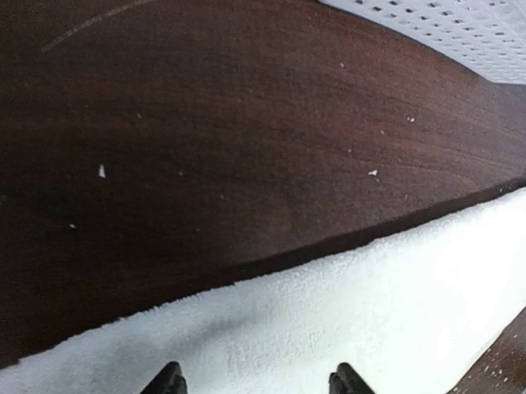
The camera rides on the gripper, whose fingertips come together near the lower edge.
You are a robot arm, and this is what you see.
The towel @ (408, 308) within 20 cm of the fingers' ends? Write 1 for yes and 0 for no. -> 1
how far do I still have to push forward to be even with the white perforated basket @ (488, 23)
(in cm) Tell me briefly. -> Estimated 6.8 cm.
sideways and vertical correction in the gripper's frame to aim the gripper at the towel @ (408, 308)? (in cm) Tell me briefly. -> Go 8.3 cm right and 2.5 cm down.
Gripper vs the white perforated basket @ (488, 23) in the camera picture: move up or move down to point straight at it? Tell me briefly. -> Shift up.
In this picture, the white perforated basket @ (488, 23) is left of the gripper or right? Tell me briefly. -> From what I can see, right.
